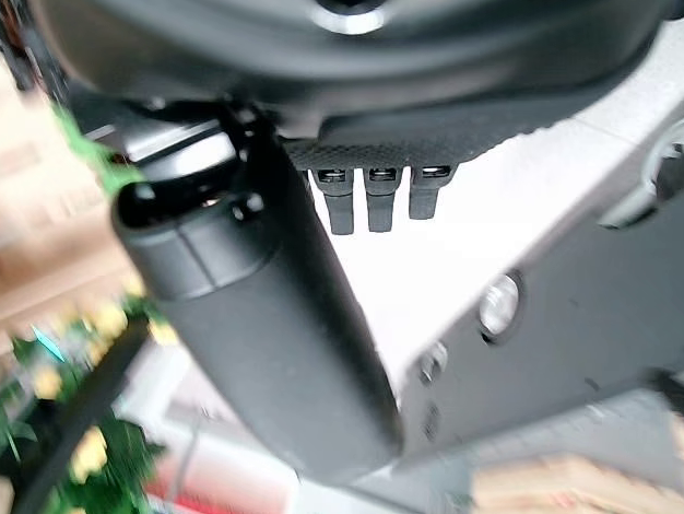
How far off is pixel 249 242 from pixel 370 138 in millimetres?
33

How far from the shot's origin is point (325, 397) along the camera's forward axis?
8.1 cm

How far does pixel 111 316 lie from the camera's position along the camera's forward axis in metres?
0.401

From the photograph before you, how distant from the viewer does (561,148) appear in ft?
2.053

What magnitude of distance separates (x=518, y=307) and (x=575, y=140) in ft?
1.146

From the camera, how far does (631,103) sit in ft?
1.785

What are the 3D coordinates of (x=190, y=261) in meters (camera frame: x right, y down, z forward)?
(-0.027, 0.001, 0.058)

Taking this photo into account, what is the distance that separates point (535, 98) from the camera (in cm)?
5.3

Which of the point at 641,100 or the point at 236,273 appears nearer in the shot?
the point at 236,273

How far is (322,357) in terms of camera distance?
77mm

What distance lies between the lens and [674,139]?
0.500 meters

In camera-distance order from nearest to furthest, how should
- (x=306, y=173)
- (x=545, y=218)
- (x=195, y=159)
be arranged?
(x=195, y=159) → (x=306, y=173) → (x=545, y=218)

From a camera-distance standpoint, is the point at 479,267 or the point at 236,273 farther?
the point at 479,267

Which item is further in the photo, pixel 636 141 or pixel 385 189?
pixel 636 141

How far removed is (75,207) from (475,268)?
2.808 ft

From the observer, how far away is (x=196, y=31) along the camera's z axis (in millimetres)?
41

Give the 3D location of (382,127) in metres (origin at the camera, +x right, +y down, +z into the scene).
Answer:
(0.008, -0.025, 0.064)

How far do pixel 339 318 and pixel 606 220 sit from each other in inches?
26.75

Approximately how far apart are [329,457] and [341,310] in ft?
0.149

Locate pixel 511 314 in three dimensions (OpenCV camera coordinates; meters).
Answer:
(0.385, 0.131, 0.748)

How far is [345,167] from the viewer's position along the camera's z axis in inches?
3.93

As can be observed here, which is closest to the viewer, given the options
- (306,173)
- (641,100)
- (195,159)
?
(195,159)

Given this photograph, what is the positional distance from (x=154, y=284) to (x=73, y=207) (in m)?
0.479
